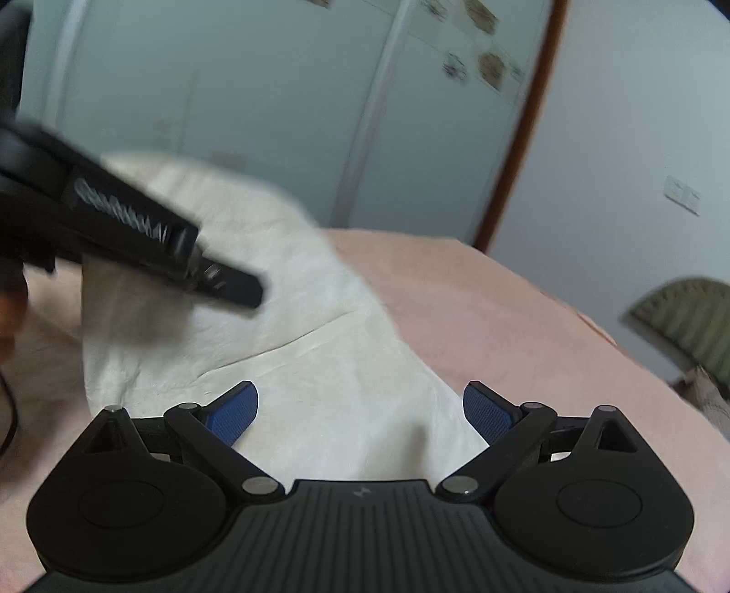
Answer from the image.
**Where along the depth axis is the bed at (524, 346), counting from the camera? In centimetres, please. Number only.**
41.3

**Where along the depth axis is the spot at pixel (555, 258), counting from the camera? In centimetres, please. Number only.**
132.3

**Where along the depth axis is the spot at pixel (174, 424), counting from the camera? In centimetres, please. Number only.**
7.6

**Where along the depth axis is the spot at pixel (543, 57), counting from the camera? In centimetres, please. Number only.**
110.2

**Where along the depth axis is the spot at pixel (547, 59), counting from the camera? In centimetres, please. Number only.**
109.5

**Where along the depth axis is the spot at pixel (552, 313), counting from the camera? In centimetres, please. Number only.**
54.8

